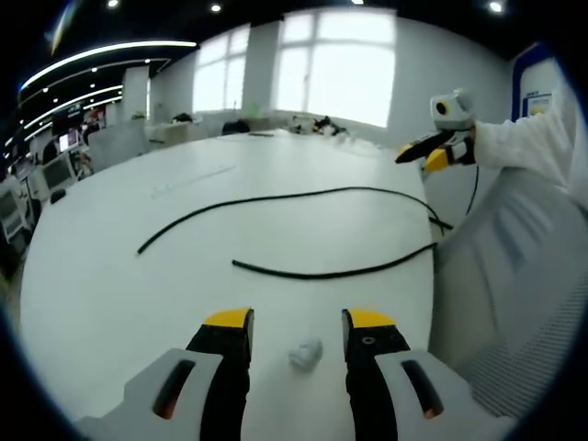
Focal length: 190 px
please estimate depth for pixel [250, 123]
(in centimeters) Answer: 232.6 centimeters.
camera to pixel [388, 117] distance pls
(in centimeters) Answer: 187.6 centimeters.
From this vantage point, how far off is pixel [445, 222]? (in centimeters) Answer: 209.5 centimeters.
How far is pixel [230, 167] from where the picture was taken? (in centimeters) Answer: 57.0 centimeters.
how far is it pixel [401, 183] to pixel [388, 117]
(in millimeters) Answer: 1795 millimeters.
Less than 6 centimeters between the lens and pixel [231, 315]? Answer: No.
